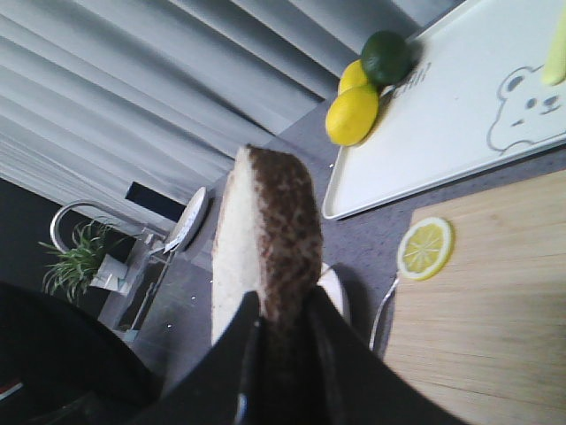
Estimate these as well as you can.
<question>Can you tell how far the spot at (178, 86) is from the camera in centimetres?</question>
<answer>100.0</answer>
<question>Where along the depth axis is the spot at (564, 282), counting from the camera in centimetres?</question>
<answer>26.1</answer>
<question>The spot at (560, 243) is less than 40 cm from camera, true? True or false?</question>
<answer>true</answer>
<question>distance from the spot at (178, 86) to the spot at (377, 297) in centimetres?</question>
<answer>76.1</answer>
